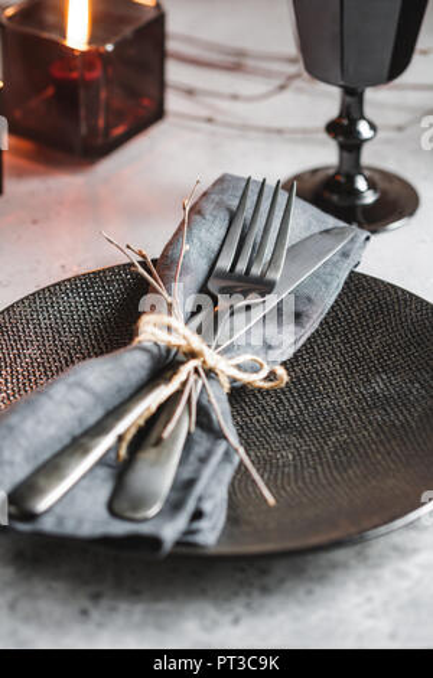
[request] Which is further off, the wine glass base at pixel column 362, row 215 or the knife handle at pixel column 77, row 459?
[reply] The wine glass base.
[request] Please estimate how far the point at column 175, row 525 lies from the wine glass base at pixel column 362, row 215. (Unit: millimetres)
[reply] 360 millimetres.
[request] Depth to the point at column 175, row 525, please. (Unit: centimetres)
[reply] 56.2 centimetres.
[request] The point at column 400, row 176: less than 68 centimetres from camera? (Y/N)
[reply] N.
